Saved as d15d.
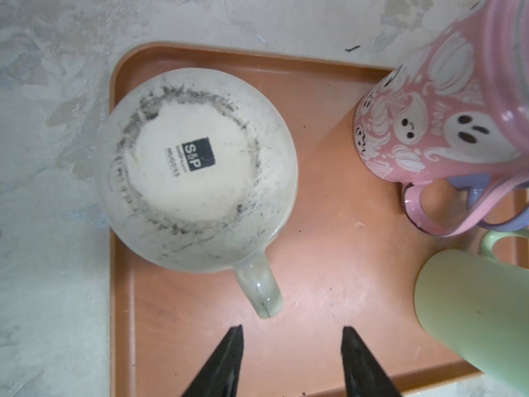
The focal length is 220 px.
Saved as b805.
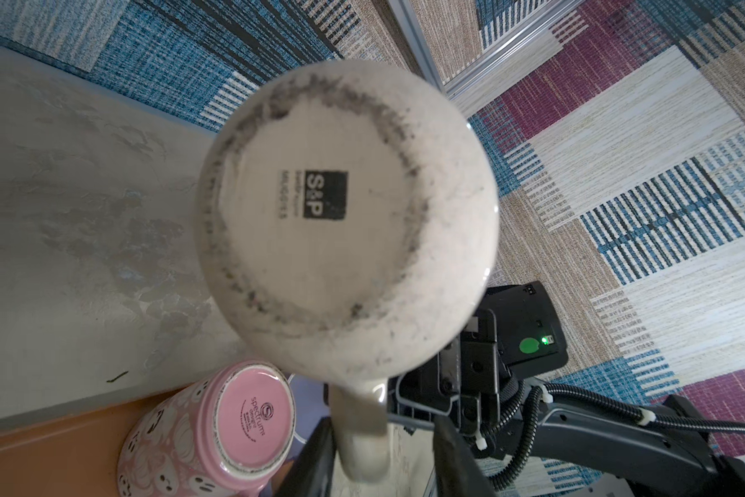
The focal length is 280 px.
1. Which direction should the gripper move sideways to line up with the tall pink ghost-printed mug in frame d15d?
right
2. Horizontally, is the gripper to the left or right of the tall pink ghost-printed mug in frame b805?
right
